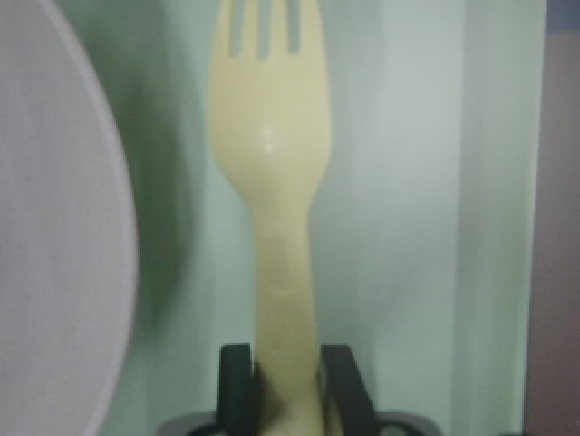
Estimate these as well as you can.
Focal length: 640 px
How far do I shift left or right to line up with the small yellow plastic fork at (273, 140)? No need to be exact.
Left 4 mm
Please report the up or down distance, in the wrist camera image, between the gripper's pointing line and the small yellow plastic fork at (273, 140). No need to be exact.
Up 62 mm
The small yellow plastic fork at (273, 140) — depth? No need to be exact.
Around 152 mm
